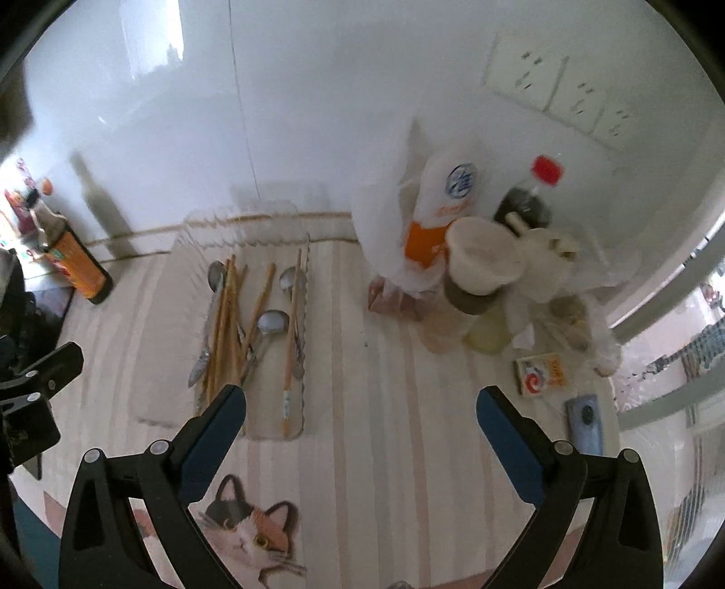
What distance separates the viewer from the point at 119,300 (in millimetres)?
334

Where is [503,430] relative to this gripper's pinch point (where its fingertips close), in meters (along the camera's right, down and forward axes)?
(0.049, 0.006, -0.046)

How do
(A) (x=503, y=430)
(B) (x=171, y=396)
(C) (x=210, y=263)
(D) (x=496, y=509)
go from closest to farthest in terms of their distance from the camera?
(A) (x=503, y=430), (D) (x=496, y=509), (B) (x=171, y=396), (C) (x=210, y=263)

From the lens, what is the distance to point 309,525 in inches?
8.94

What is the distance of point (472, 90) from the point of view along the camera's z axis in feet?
0.702

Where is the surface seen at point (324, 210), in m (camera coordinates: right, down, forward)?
(-0.053, -0.140, 0.375)

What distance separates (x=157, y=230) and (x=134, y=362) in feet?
0.699

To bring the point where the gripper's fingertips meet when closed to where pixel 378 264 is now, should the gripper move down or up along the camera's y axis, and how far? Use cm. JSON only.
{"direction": "up", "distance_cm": 8.5}

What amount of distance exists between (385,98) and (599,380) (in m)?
0.508

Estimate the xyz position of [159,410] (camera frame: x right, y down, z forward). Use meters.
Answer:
(-0.251, 0.125, 0.267)

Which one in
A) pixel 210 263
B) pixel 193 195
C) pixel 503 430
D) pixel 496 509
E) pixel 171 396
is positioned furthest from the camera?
pixel 210 263

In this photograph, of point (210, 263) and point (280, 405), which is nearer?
point (280, 405)

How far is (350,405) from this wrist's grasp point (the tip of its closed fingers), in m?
0.185

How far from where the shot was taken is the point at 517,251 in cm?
21.5

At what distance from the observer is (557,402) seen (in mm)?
312

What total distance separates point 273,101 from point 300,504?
42.4cm

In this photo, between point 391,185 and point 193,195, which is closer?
point 391,185

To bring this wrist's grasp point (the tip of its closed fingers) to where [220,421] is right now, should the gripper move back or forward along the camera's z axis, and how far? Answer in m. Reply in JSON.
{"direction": "back", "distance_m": 0.044}

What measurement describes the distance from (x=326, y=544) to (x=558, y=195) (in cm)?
55.2

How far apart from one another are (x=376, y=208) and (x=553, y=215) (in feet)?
0.670

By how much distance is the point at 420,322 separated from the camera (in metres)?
0.349

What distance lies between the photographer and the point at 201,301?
34.7cm

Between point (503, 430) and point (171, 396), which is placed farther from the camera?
point (171, 396)

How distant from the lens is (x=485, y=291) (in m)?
0.226

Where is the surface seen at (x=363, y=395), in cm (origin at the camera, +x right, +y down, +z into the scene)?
(0.2, 9.6, 30.7)

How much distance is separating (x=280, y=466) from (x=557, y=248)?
34.5 cm

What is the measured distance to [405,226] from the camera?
0.290m
